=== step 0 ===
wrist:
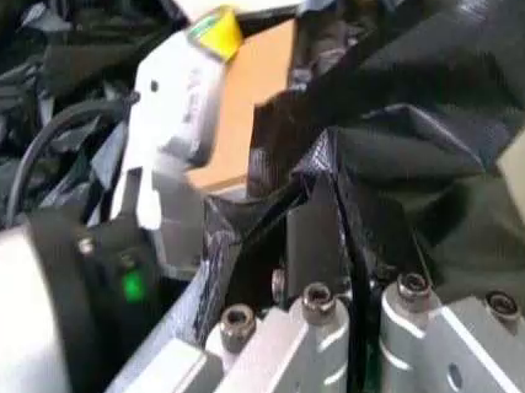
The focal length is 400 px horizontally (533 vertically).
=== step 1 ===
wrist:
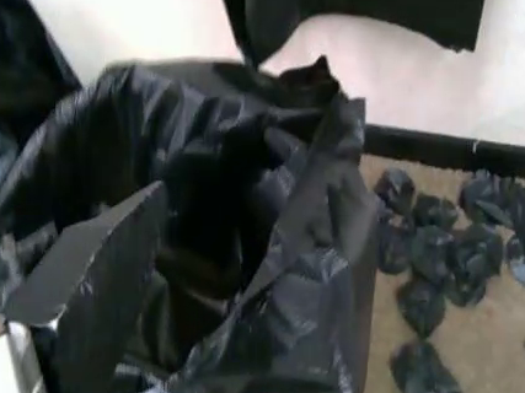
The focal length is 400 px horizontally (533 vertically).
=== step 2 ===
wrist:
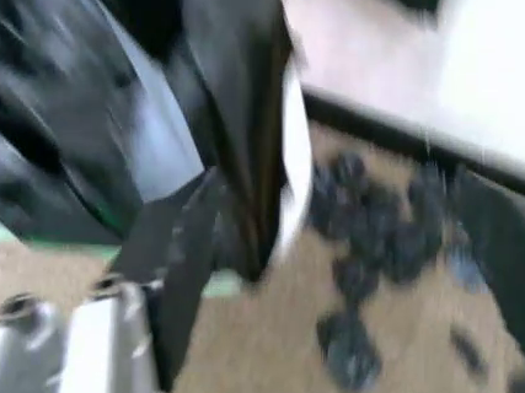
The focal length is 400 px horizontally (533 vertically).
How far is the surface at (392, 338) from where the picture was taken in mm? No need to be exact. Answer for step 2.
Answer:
Roughly 477 mm from the viewpoint.
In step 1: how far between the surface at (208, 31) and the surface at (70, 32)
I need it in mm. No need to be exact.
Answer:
Around 312 mm.
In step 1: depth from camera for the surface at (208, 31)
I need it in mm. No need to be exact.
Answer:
Close to 657 mm.
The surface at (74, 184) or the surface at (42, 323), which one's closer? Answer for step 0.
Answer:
The surface at (42, 323) is the nearer one.
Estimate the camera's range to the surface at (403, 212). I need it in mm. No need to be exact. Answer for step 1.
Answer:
Approximately 613 mm.
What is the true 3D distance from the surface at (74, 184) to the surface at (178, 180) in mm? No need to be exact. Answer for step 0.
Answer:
Roughly 589 mm in a straight line.
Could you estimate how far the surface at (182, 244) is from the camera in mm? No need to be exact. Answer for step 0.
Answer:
Somewhere near 191 mm.
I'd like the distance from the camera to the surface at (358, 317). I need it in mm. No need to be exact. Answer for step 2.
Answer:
485 mm, roughly.
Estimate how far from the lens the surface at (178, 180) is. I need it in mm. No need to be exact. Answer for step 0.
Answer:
The camera is 204 mm from the surface at (178, 180).
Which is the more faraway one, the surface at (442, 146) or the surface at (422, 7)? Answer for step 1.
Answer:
The surface at (442, 146) lies farther out.
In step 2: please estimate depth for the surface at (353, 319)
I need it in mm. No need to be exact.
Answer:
That's 483 mm.
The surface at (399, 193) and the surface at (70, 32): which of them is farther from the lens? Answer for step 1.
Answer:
That's the surface at (70, 32).
